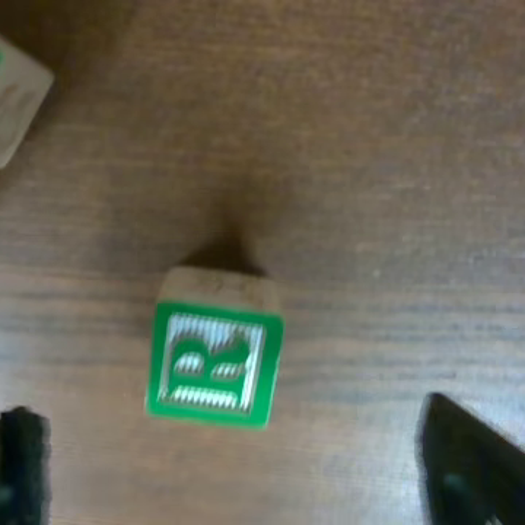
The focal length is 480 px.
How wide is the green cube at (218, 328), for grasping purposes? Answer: 30 millimeters
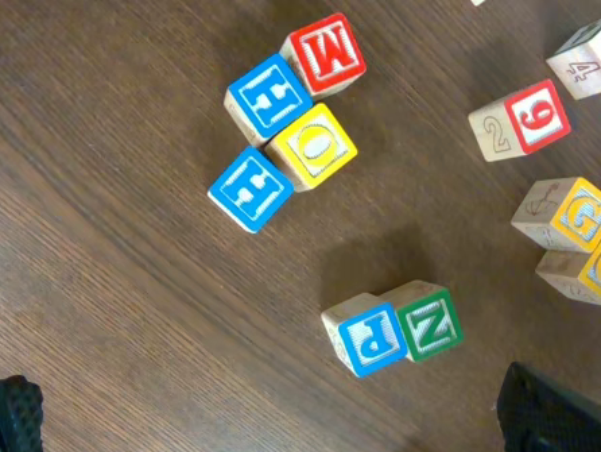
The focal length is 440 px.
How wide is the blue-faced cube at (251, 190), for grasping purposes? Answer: 30 millimeters
